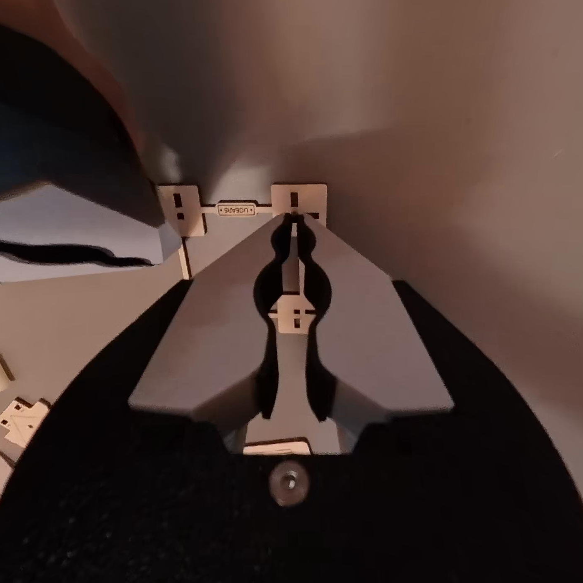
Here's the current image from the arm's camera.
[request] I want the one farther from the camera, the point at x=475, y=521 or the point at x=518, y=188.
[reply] the point at x=518, y=188
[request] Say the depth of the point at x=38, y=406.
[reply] 24.0 centimetres
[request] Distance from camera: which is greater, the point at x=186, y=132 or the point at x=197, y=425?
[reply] the point at x=186, y=132
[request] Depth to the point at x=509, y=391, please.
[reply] 7.0 centimetres
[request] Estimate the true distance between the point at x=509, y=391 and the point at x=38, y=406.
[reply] 28.1 centimetres
